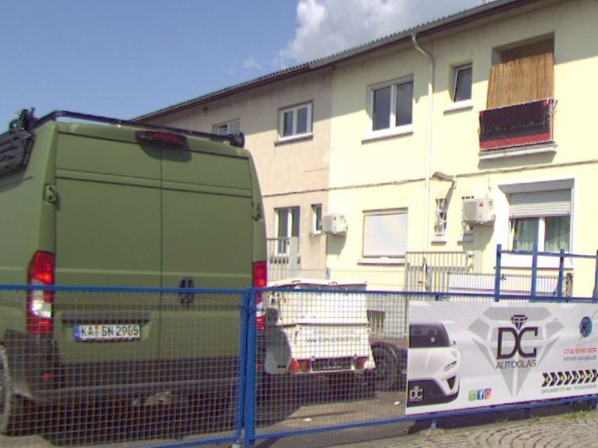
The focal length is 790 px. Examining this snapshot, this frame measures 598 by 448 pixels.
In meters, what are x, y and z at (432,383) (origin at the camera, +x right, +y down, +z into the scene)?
(1.23, 1.41, 7.13)

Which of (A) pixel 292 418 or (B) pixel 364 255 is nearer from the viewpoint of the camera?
(A) pixel 292 418

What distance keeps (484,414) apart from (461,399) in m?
0.84

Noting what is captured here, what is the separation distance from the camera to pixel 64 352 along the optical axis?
18.0ft

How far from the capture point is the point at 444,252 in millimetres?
18473

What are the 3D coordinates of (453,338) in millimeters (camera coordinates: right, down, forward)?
(1466, 1034, 7349)

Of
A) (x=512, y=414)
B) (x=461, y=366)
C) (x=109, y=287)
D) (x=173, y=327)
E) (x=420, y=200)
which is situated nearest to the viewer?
(x=109, y=287)

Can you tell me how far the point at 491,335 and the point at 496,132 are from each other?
10.3 m

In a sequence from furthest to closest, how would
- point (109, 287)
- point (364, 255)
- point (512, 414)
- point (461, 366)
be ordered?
point (364, 255) > point (512, 414) > point (461, 366) > point (109, 287)

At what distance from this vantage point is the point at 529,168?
16619mm

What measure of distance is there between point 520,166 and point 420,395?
1080 cm

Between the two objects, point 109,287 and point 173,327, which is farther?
point 173,327

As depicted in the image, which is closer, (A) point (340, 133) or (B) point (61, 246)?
(B) point (61, 246)

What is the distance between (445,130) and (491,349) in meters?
11.9

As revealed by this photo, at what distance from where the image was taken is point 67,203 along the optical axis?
21.1 ft

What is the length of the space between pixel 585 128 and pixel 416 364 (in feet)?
33.2

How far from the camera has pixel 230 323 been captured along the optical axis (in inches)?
262

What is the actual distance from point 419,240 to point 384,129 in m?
3.31

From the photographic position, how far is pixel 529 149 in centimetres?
1647

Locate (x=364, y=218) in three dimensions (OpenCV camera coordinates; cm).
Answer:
(179, -15, 2140)

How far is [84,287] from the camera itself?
5.49m

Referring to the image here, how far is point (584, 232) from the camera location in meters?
15.3

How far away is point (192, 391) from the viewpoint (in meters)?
6.73
